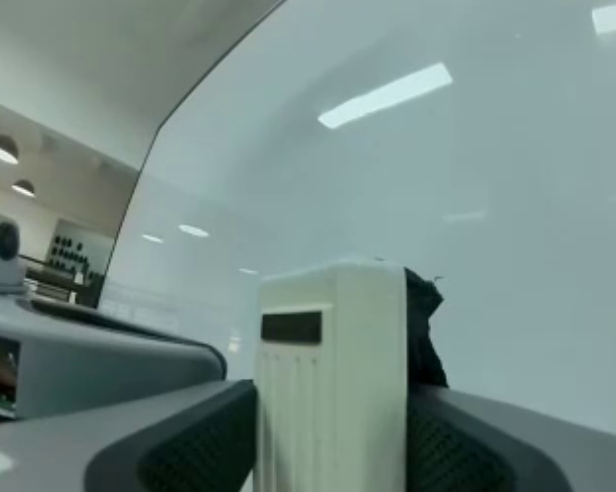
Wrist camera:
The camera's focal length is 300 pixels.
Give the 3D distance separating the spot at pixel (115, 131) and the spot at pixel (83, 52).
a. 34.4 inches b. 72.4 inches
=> a.
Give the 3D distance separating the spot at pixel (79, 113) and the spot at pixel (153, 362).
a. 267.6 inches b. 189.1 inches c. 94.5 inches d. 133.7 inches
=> d.
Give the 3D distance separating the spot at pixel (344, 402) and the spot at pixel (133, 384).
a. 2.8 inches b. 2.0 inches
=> a.
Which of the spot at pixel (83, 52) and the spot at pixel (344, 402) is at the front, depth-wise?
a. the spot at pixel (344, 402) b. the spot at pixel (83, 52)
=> a.
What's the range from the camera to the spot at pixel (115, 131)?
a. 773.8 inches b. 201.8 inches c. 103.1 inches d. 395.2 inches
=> c.
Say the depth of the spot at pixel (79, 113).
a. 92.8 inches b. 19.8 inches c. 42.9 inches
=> a.
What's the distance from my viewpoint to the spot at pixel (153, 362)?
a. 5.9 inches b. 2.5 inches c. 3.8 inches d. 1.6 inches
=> c.
